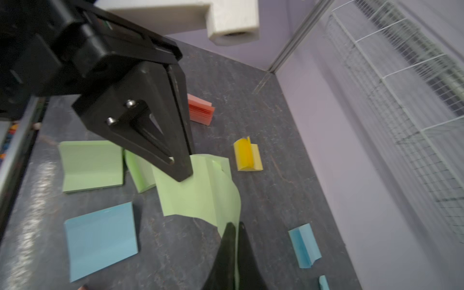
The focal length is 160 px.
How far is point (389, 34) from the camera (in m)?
0.44
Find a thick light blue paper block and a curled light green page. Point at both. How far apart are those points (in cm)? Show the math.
Thick light blue paper block: pixel (100, 233), depth ≈ 24.0 cm
Curled light green page: pixel (90, 159), depth ≈ 28.1 cm
Gap in the image plane ≈ 10.9 cm
Depth gap = 28.1 − 24.0 = 4.1 cm
Straight-line distance = √(gap in the image plane² + depth gap²) = √(10.9² + 4.1²) = 11.6 cm
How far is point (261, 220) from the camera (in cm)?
40.1
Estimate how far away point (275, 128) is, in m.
0.60
